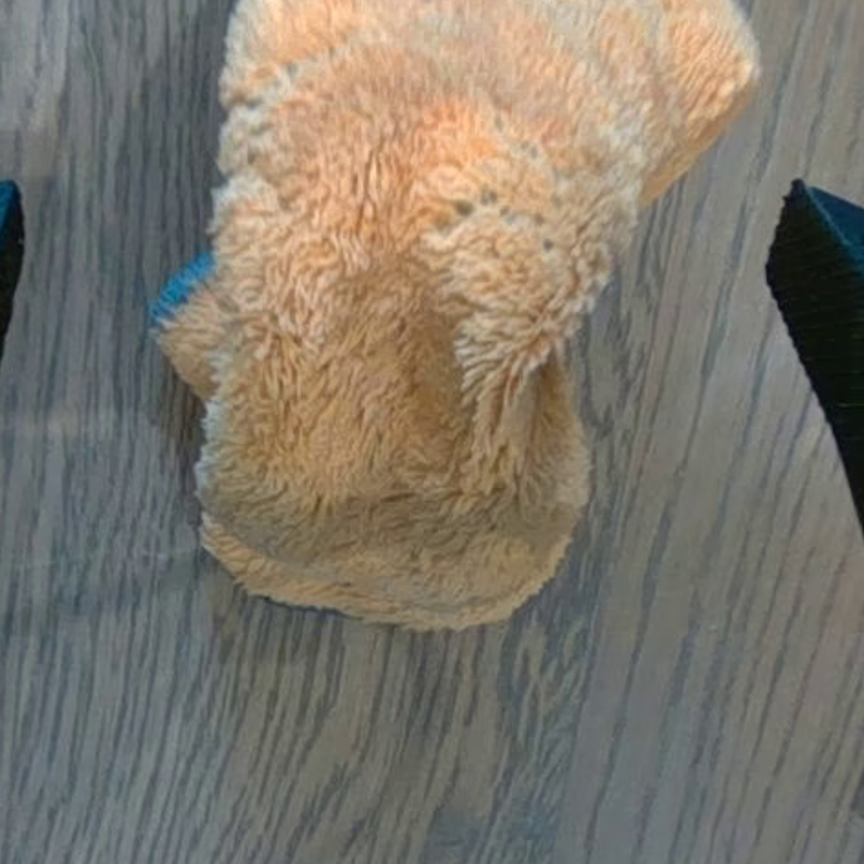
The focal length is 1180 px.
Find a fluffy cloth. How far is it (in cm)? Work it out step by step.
Pixel: (446, 211)
Endpoints: (220, 131), (603, 285)
Apparent span = sqrt((603 - 220)^2 + (285 - 131)^2) = 413 px
Physical span: about 6.1 cm
Distance = focal length * physical span / apparent span = 1180 * 6.1 / 413 = 17.4 cm
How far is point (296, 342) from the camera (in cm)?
17.0
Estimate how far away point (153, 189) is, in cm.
23.3
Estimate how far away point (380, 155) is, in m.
0.170
